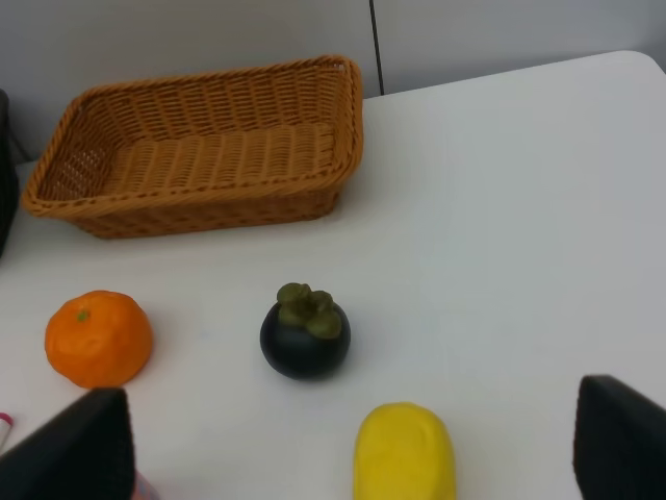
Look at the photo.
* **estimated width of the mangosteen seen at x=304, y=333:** 5.9 centimetres
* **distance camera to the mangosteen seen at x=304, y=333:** 41.1 centimetres
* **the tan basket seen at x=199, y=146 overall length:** 29.1 centimetres
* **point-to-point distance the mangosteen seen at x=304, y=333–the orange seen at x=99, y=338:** 14.6 centimetres
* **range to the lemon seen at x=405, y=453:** 33.4 centimetres
